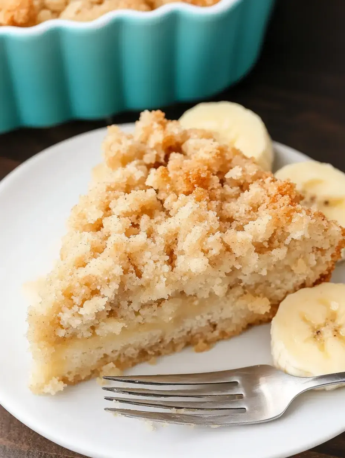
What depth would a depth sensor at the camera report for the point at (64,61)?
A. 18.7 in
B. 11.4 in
B.
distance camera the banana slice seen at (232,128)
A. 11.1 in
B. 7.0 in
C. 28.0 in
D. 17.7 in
A.
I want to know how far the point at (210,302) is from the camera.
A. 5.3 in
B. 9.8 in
B.
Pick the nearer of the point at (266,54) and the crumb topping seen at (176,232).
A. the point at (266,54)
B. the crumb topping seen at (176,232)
B.
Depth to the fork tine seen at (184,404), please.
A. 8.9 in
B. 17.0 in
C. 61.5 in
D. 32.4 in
A.
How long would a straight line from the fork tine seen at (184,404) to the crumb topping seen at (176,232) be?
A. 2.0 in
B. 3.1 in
A.
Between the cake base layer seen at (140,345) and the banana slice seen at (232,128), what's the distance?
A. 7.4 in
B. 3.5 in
B.
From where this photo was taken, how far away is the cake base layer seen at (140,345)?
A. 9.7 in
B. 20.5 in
A.
